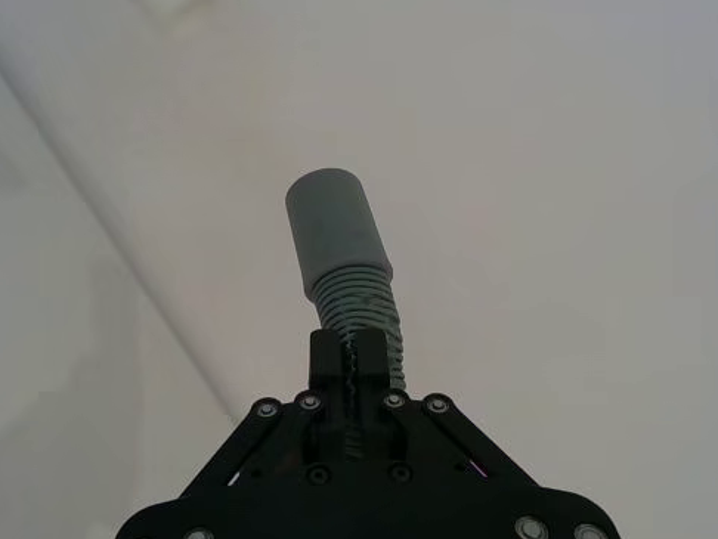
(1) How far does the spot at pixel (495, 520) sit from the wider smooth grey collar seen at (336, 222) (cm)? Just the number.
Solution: 9.7
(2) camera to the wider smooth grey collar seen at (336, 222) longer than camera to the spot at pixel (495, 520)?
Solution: Yes.
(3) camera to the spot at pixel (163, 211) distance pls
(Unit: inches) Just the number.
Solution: 14.9
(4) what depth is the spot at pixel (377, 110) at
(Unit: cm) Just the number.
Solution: 36.5
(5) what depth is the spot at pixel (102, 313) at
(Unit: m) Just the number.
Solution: 0.298
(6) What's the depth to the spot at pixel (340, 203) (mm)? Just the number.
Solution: 178
